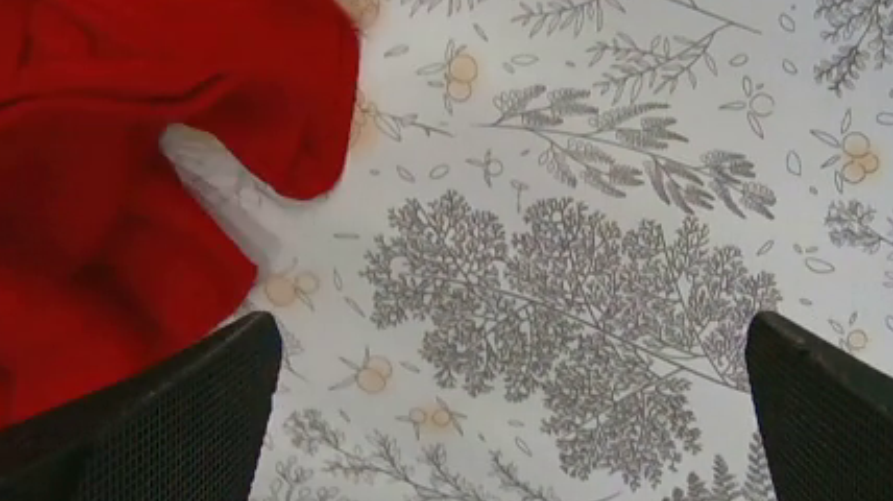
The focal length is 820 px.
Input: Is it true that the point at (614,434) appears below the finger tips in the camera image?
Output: Yes.
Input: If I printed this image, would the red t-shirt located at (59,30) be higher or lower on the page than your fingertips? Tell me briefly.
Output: In the image, the red t-shirt located at (59,30) appears higher than the fingertips.
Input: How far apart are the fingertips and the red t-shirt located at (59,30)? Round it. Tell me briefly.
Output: Estimated at 23 cm.
